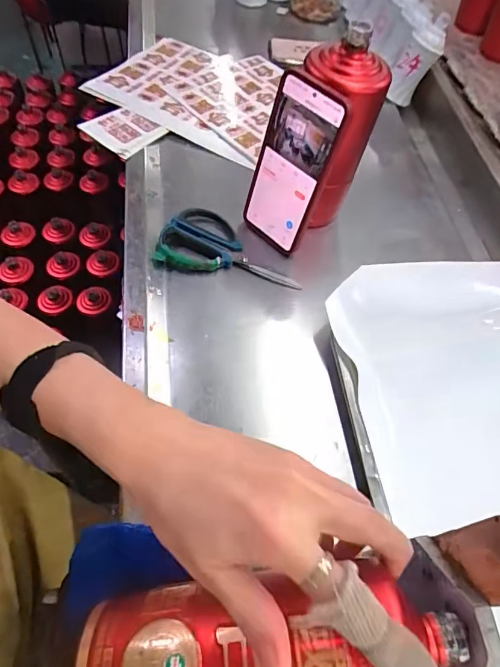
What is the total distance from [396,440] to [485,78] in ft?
2.164

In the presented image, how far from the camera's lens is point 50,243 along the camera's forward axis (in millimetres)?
1084

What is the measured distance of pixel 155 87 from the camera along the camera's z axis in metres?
0.666

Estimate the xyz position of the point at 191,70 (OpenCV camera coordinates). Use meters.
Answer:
(-0.092, -0.409, 0.714)

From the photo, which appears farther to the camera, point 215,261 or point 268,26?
point 268,26

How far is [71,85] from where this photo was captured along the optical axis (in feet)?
4.612

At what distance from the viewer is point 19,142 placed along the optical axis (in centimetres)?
124.7

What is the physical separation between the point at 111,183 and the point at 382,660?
3.998ft

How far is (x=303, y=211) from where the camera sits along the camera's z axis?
0.487m

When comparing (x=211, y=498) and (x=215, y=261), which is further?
(x=215, y=261)

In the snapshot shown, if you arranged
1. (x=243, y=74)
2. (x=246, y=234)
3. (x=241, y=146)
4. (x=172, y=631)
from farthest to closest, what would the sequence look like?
(x=243, y=74)
(x=241, y=146)
(x=246, y=234)
(x=172, y=631)

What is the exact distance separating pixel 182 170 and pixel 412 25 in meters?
0.479

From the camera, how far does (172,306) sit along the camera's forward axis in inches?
18.44

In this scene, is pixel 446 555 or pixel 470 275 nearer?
pixel 446 555

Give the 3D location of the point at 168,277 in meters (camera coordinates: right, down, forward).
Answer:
(-0.089, -0.060, 0.483)

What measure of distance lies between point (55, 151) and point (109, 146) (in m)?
0.800

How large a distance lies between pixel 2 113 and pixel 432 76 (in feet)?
3.813

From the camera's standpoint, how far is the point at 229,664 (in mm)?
197

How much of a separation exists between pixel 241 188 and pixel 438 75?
0.432 meters

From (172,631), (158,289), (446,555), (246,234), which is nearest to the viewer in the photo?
(172,631)

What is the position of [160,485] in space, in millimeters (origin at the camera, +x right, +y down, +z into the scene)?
(-46, 79, 222)

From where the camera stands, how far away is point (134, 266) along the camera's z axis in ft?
1.585

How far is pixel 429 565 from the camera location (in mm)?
259
